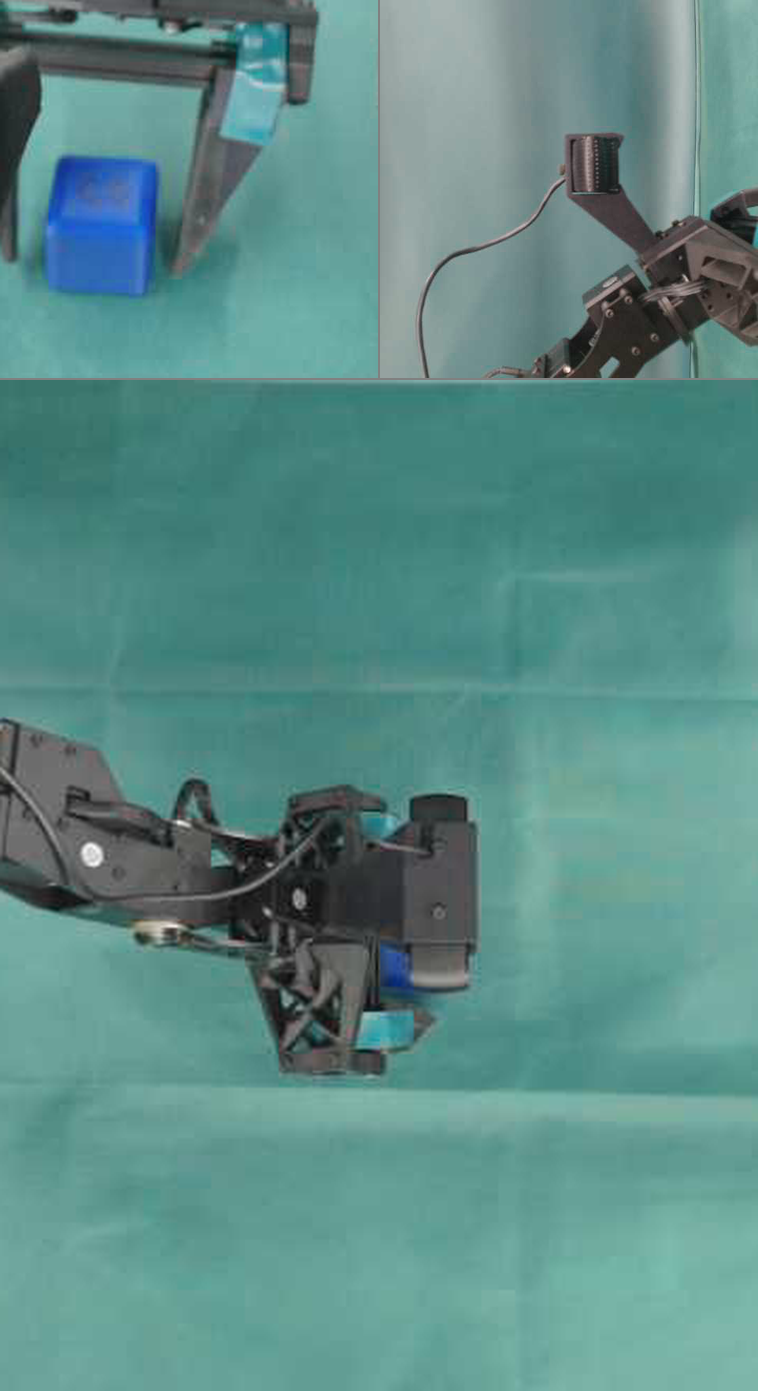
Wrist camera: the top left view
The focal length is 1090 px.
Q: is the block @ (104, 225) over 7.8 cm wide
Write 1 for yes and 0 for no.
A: 0
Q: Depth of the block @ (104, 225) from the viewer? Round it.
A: 39 cm
